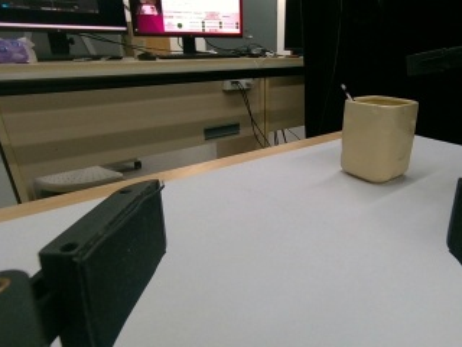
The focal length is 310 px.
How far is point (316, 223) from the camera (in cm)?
34.5
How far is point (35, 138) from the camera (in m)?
1.192
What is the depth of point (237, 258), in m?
0.289
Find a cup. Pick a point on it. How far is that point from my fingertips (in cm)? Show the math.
Where the fingertips would meet: pixel (298, 194), depth: about 11.4 cm
Cup: pixel (378, 129), depth: about 41.1 cm
Forward = object depth - fingertip depth = 41.1 - 11.4 = 29.7 cm
Right of the fingertips: about 13.1 cm
Down from the fingertips: about -6.6 cm
Distance = sqrt(forward^2 + right^2 + down^2) = sqrt(29.7^2 + 13.1^2 + (-6.6)^2) = 33.1 cm
